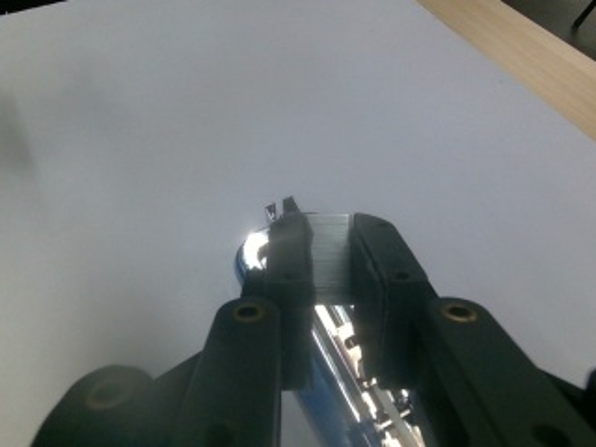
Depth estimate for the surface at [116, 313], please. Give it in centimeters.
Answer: 20.6 cm.
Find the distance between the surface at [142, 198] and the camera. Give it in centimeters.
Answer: 24.6 cm.
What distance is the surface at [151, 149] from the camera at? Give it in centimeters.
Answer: 26.8 cm.
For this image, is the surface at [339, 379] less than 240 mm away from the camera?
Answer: Yes.
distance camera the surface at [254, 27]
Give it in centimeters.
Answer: 34.4 cm.
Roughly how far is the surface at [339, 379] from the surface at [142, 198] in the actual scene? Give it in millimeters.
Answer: 160 mm.
